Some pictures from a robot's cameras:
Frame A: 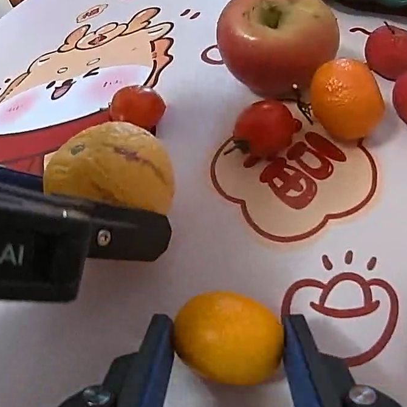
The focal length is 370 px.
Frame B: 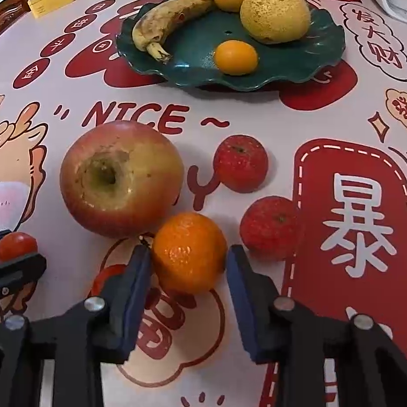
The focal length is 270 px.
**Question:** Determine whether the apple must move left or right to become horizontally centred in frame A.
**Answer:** Left.

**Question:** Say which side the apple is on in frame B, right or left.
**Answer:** Left.

